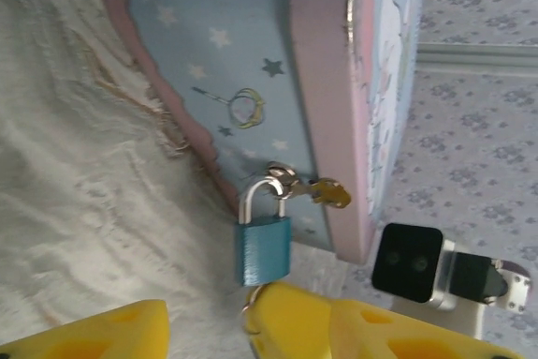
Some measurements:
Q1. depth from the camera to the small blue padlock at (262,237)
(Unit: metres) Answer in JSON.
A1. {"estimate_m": 0.142}

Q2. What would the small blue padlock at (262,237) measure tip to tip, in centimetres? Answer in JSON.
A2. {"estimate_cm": 4.2}

